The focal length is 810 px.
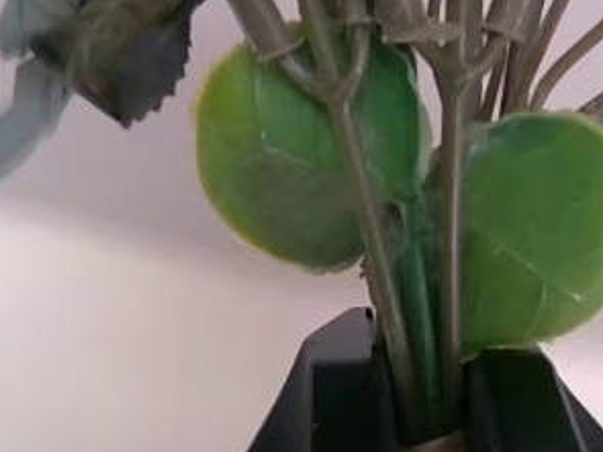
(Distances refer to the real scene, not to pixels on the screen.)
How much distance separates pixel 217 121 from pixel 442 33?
24 mm

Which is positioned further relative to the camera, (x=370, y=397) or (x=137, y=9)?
(x=137, y=9)

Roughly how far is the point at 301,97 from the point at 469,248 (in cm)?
2.2

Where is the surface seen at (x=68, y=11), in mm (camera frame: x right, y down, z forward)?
(-27, -25, 96)

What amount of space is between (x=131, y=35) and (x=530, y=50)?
45mm

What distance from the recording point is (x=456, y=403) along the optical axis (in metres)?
0.08

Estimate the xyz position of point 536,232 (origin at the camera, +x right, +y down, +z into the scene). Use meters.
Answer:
(0.023, 0.001, 0.077)

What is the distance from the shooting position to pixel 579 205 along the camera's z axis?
0.08 m

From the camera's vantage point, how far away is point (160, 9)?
0.311 ft

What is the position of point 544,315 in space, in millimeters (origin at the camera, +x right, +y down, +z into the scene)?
(24, 9, 78)

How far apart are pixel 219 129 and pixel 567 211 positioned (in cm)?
3.5

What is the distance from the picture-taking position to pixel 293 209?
0.08 m

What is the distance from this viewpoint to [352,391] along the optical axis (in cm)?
7.4

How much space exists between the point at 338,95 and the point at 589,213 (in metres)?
0.03

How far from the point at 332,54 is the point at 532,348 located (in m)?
0.04

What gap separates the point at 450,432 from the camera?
0.08 meters

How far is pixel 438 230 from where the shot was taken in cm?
7.7

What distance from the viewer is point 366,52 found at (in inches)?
3.04

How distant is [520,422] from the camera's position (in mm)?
71
